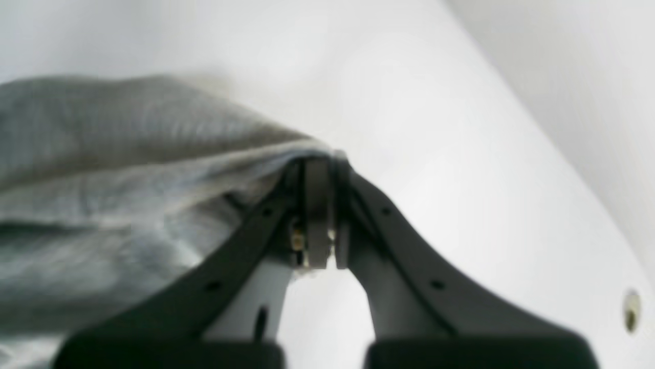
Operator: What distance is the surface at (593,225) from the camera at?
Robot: It's roughly 13.3 inches from the lens.
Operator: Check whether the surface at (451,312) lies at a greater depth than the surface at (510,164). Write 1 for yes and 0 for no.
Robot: 0
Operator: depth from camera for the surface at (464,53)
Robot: 11.5 inches from the camera.
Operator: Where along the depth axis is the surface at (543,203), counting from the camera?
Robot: Maybe 12.5 inches.
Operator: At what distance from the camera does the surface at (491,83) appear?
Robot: Its depth is about 12.0 inches.
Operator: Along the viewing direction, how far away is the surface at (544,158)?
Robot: Around 12.8 inches.
